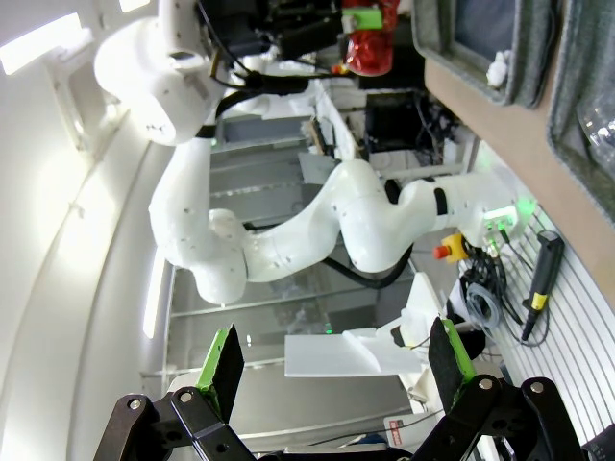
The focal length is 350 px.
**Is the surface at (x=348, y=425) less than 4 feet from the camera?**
no

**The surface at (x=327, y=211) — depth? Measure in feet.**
Around 2.2 feet.

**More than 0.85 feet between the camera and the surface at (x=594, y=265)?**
yes

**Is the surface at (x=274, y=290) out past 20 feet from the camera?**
no

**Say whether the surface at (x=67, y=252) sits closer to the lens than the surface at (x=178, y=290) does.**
yes

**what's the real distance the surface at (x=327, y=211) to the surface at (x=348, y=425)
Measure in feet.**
~7.5 feet

